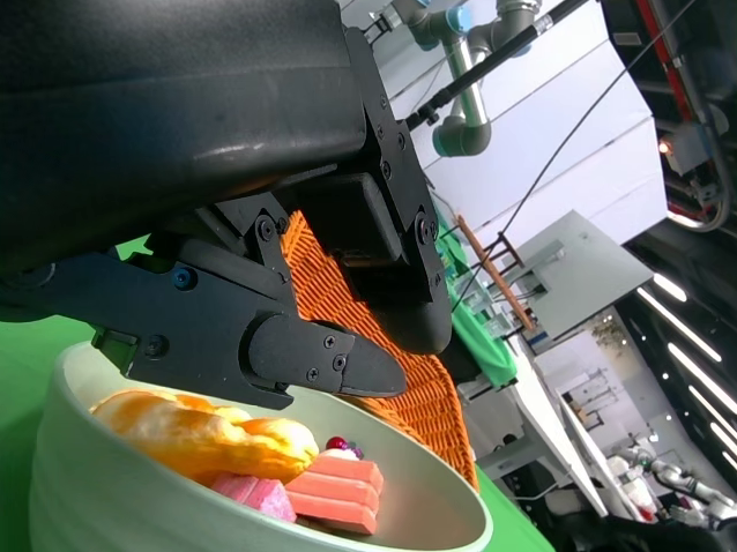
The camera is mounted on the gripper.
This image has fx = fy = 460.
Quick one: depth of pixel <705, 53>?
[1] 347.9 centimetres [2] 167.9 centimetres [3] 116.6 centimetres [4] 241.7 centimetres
1
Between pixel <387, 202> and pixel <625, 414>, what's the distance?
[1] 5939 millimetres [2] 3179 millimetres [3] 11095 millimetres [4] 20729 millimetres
1
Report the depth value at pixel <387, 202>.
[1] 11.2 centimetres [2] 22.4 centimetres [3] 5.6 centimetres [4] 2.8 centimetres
1
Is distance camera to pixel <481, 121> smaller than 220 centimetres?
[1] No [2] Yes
2
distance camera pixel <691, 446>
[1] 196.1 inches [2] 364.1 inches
1
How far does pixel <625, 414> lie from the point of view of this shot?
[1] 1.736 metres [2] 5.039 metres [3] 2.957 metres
2
